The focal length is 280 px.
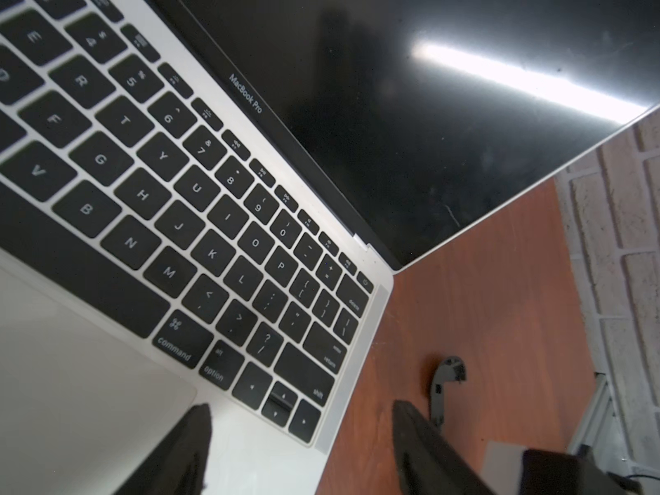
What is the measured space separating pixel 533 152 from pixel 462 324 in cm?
16.7

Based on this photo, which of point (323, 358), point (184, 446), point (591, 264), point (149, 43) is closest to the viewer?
point (184, 446)

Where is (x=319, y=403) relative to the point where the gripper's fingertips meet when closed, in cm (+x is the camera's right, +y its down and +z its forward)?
(0.2, 3.3, 6.6)

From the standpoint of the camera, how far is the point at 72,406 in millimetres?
92

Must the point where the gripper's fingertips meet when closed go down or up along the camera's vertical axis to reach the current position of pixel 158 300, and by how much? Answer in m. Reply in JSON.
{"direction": "up", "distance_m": 0.030}

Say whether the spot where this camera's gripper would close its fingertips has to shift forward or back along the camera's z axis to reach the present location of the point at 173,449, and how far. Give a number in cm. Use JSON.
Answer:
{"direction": "back", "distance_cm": 3.0}

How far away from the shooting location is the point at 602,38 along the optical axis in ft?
0.429

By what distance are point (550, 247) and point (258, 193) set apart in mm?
499

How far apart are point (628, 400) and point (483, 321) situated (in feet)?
1.736

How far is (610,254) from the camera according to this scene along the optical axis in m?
0.553

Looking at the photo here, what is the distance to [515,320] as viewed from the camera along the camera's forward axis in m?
0.355

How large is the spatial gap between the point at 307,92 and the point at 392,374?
0.183 m

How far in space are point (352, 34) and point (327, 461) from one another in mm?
213

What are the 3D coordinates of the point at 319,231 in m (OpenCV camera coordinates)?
(-0.008, -0.010, 0.177)

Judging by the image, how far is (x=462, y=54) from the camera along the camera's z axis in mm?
136

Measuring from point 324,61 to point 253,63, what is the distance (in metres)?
0.037

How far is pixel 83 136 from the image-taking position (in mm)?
104

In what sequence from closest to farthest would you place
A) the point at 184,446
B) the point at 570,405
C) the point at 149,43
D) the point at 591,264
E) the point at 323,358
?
1. the point at 184,446
2. the point at 149,43
3. the point at 323,358
4. the point at 570,405
5. the point at 591,264

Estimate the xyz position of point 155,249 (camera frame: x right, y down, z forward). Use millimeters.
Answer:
(-77, 1, 115)

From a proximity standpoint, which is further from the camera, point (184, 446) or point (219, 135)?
point (219, 135)

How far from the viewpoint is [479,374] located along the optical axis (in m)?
0.286

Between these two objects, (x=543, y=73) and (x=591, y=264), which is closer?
(x=543, y=73)

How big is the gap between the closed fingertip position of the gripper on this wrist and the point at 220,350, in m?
0.055

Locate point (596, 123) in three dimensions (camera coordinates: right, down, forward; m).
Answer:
(0.130, -0.057, 0.151)

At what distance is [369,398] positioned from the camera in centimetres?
18.9

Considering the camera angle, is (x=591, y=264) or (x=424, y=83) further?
(x=591, y=264)

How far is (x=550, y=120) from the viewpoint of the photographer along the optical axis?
0.151 metres
